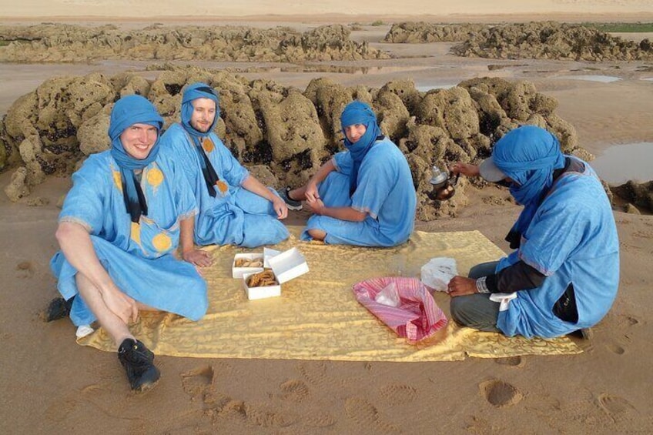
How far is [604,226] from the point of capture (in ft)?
9.12

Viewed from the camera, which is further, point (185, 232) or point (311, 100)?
point (311, 100)

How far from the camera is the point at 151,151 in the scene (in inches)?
130

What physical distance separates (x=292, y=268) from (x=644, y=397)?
2.37m

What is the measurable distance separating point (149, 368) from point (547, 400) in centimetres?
228

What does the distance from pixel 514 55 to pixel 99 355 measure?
2007 cm

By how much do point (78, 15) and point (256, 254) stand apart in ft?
127

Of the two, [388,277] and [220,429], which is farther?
[388,277]

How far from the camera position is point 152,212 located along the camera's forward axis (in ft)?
11.4

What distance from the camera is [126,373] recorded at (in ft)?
9.48

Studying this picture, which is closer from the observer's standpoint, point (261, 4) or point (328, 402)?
point (328, 402)

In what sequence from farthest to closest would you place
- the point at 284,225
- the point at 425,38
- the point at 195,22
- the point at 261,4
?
the point at 261,4 → the point at 195,22 → the point at 425,38 → the point at 284,225

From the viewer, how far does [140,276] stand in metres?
3.16

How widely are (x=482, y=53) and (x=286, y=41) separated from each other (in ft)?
25.7

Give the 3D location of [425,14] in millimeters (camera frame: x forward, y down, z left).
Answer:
(41875, -17258, -8400)

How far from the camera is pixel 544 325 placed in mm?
3098

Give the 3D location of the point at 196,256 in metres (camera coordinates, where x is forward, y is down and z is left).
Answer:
(4.02, 0.32, 1.06)

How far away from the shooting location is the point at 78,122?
6.34 metres

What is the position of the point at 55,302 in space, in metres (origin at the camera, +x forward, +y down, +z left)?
(3.44, 0.59, 1.89)

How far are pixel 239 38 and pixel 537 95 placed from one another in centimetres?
1575

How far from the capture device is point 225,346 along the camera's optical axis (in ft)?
10.3

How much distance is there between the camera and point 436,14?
41.4 metres

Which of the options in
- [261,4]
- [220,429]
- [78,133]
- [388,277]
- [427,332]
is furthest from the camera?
[261,4]
